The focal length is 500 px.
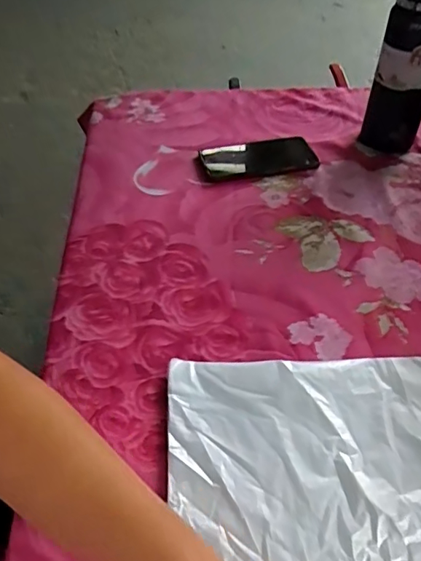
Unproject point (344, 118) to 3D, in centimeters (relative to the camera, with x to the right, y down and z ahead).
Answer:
(20.6, -25.1, 78.7)

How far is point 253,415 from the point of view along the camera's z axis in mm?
447

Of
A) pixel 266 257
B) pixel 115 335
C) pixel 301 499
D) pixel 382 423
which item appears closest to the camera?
pixel 301 499

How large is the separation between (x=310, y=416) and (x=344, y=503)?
0.077 metres

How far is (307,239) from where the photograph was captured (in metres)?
0.610

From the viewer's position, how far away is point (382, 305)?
0.546m

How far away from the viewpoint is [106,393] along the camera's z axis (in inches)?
18.39

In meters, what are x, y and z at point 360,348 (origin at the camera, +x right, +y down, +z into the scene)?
(0.151, 0.069, 0.510)

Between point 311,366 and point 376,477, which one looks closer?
point 376,477

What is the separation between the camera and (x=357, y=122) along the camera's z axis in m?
0.787

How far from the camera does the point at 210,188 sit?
674 millimetres

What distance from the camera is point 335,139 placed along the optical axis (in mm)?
754

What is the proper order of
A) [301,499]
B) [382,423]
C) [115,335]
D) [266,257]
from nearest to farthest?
[301,499]
[382,423]
[115,335]
[266,257]

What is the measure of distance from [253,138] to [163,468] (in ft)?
1.687

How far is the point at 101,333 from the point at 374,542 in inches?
12.15

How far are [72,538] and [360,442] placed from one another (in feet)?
0.836

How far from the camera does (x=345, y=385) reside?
471mm

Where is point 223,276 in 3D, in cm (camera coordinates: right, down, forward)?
(1.5, -0.4, 56.3)

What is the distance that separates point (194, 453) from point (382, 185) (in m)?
0.441

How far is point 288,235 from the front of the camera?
616mm

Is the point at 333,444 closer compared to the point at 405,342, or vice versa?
the point at 333,444

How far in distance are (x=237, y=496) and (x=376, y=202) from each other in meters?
0.417

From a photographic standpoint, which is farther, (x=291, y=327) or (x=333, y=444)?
(x=291, y=327)
